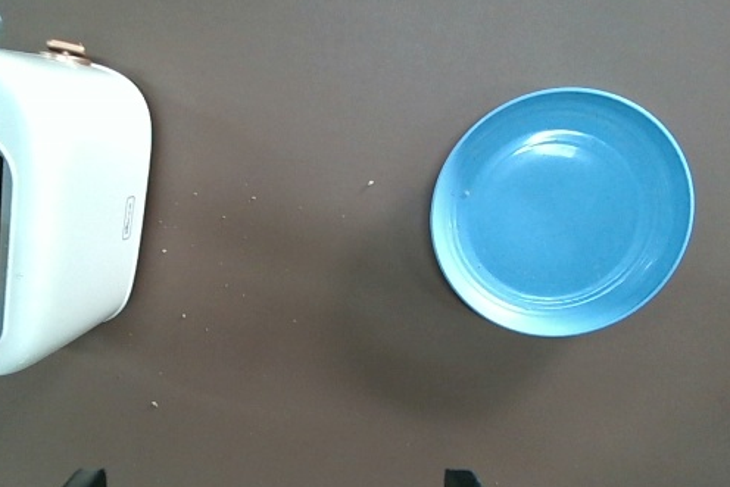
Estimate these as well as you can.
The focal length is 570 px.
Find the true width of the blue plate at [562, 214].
Roughly 7.7 inches.
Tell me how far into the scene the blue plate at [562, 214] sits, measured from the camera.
Roughly 18.3 inches.
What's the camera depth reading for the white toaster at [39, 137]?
Roughly 13.9 inches.
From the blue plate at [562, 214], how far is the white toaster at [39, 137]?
Roughly 15.5 inches.
